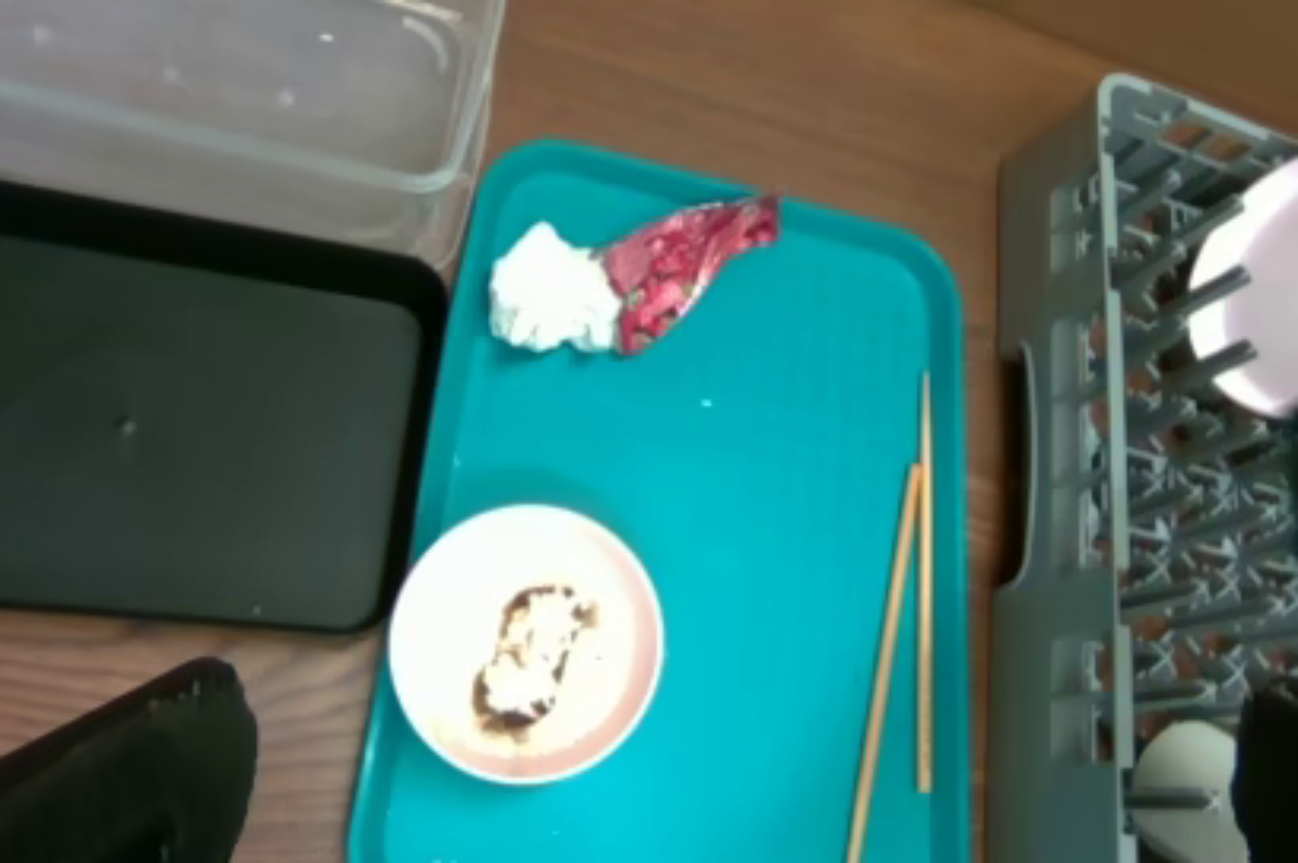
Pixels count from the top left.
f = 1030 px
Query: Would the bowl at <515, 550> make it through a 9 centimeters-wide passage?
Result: no
